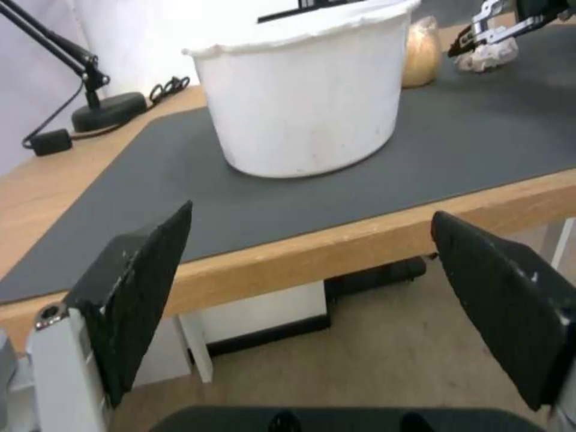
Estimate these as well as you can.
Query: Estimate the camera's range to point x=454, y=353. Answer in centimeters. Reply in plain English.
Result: 97.5 centimeters.
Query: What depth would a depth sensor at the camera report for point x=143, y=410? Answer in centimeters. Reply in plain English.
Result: About 100.9 centimeters from the camera.
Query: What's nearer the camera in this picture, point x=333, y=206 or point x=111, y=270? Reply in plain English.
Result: Should be point x=111, y=270.
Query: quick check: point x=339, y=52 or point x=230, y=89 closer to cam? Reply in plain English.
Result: Point x=339, y=52 sits closer.
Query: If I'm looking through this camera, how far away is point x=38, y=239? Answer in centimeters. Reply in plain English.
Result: About 25.1 centimeters.
